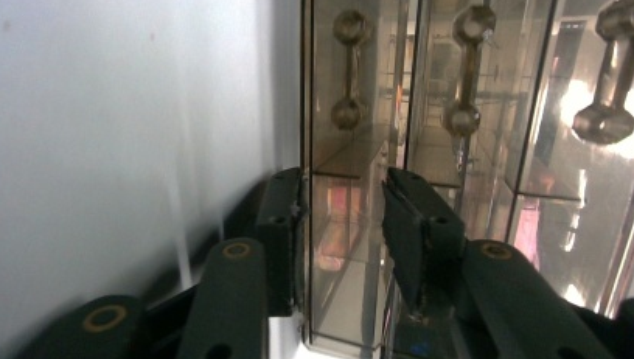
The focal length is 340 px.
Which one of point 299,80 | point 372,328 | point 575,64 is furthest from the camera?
point 372,328

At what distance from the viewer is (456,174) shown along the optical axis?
95mm

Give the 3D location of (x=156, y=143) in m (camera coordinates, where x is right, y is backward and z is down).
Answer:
(-0.029, -0.061, -0.006)

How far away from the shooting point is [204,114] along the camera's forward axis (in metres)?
0.072

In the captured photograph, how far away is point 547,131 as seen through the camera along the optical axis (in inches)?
3.33

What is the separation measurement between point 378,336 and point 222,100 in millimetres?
100

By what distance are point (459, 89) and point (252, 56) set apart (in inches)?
2.13

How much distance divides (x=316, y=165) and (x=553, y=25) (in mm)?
69

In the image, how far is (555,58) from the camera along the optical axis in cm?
7.9

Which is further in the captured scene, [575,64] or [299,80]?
[299,80]

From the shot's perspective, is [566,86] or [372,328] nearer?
[566,86]

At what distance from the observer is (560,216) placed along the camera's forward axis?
9.1 centimetres

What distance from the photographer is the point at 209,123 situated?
7.4cm

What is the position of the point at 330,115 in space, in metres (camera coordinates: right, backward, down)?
(0.004, -0.100, -0.019)

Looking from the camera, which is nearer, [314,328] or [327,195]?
[327,195]

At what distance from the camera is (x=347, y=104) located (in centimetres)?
9.7

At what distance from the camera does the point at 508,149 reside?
0.291 ft

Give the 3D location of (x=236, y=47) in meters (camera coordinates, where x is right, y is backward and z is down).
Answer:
(-0.019, -0.080, -0.031)

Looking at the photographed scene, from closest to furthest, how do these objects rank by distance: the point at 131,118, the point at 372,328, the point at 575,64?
1. the point at 131,118
2. the point at 575,64
3. the point at 372,328

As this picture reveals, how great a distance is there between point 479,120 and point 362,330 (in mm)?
85

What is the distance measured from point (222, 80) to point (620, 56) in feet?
0.297

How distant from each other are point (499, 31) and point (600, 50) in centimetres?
2.2

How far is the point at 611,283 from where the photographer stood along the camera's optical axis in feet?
0.300
